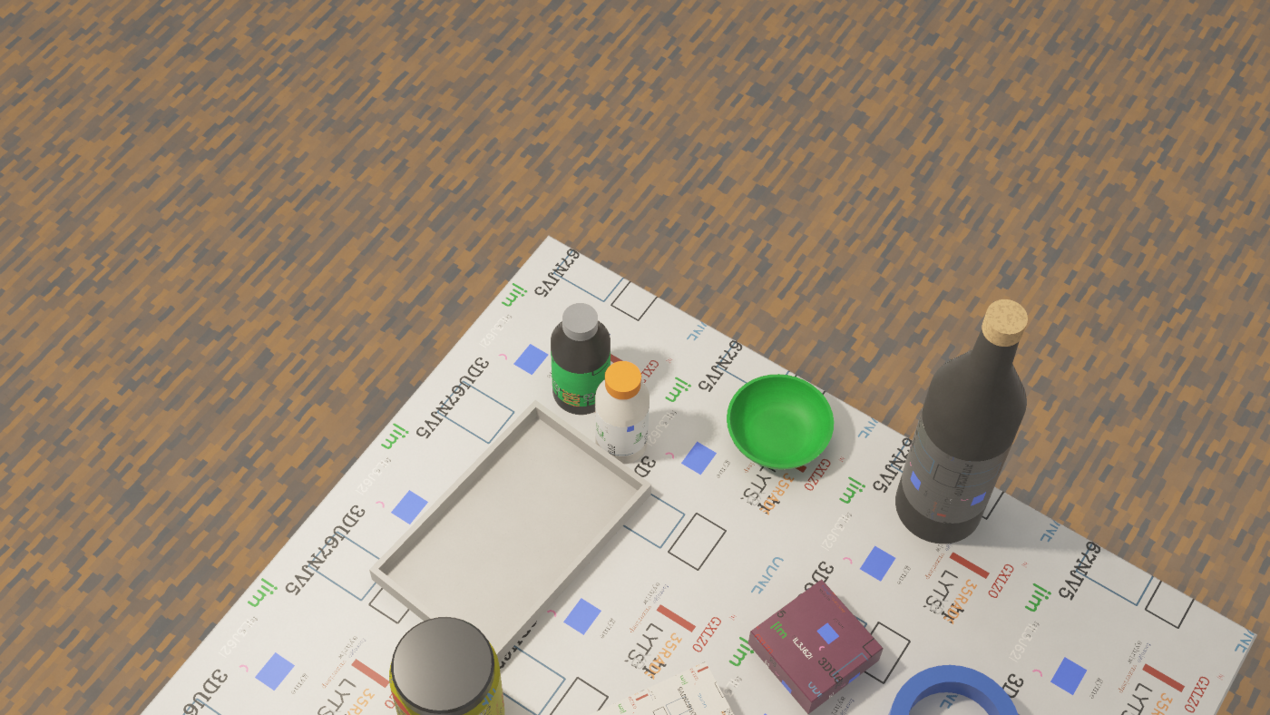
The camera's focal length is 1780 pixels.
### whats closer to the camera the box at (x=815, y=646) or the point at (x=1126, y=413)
the box at (x=815, y=646)

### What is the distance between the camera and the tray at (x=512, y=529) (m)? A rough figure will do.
approx. 1.5 m

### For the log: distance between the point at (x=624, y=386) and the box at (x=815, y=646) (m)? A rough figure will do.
approx. 0.3 m

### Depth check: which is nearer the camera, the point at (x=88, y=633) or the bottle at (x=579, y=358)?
the bottle at (x=579, y=358)

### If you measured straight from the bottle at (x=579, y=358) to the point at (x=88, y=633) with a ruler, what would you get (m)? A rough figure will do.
approx. 1.1 m

